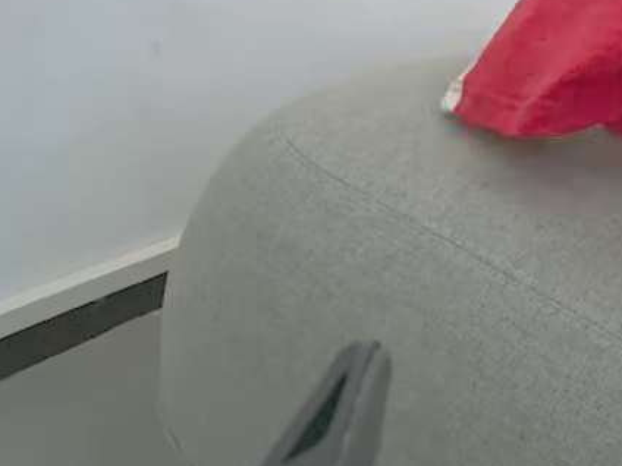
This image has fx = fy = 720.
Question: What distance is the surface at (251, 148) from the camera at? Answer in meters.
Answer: 0.400 meters

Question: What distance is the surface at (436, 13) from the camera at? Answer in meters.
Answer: 0.867 meters

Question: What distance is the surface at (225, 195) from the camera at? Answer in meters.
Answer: 0.398 meters

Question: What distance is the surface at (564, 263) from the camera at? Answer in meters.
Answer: 0.306 meters

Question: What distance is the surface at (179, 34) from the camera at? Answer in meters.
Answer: 0.626 meters

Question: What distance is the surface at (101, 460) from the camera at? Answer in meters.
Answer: 0.593 meters

